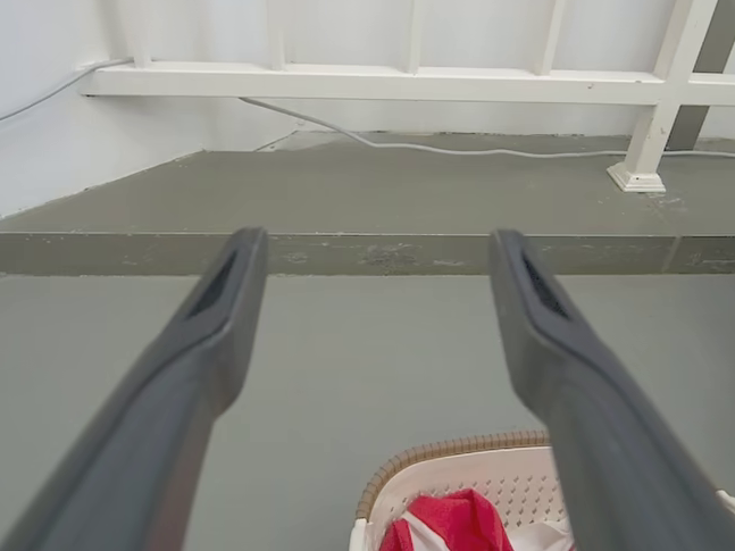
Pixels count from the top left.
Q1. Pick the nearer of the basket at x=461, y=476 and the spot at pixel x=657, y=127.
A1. The closer one is the basket at x=461, y=476.

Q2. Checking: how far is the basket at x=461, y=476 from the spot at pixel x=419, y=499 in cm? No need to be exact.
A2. roughly 4 centimeters

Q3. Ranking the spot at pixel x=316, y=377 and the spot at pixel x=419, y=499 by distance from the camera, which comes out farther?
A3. The spot at pixel x=316, y=377 is the more distant one.

